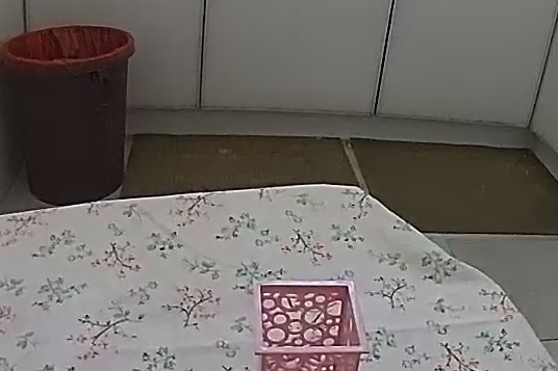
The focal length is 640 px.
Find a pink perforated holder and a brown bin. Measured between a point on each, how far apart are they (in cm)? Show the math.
Pink perforated holder: at (308, 320), depth ~ 48.2 cm
Brown bin: at (65, 76), depth ~ 99.3 cm
Offset in the image plane ~ 59.0 cm
Depth offset = 99.3 - 48.2 = 51.1 cm
Straight-line distance = sqrt(offset in the image plane**2 + depth offset**2) = sqrt(59.0**2 + 51.1**2) = 78.1 cm
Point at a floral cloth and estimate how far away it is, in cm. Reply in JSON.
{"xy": [111, 315], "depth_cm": 55.5}
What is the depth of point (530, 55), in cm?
142.9
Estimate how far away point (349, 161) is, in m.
1.416
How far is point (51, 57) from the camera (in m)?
1.132
